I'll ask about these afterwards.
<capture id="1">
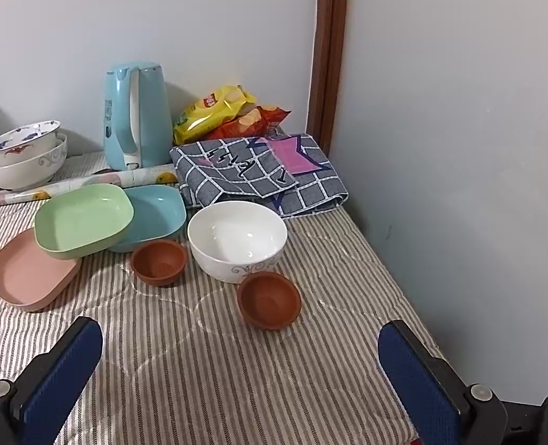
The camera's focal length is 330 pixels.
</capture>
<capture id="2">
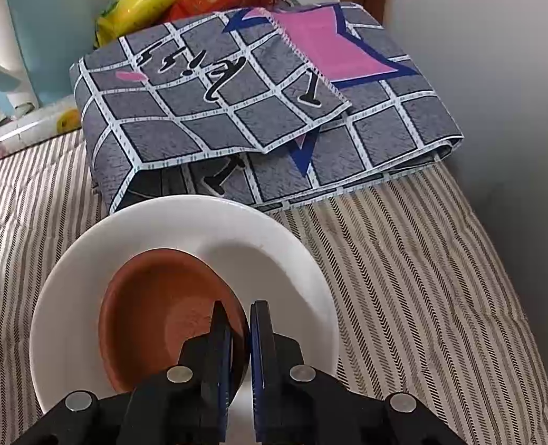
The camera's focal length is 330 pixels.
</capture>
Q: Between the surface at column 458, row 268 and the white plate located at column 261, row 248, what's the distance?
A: 13.9 cm
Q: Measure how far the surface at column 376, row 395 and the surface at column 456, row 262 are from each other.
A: 10.3 cm
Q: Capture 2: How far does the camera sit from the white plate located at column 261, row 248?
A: 13.5 cm
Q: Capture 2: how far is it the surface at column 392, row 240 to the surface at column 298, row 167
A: 7.8 cm
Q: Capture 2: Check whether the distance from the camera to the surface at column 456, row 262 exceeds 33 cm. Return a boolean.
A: False
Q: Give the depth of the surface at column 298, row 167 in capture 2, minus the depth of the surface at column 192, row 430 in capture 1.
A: -3.6 cm
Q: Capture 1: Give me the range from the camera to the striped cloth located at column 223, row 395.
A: 28.4 cm
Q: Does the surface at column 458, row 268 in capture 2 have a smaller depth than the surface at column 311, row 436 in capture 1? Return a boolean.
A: True
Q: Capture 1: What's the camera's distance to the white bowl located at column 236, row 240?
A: 43.5 cm
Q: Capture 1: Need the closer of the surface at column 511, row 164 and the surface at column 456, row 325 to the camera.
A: The surface at column 511, row 164
